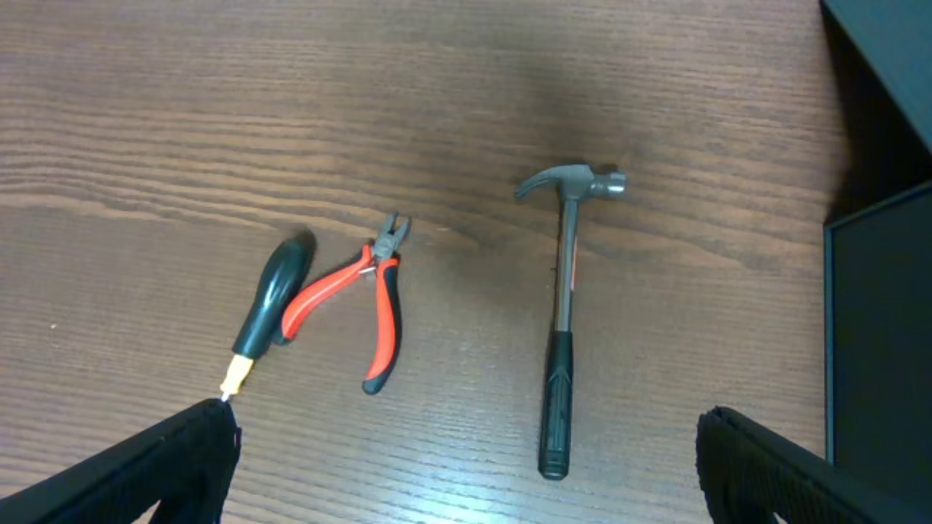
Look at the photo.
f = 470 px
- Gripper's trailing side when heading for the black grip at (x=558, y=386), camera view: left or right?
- left
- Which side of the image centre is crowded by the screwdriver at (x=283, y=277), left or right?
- left
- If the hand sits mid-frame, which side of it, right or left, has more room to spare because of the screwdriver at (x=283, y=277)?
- right
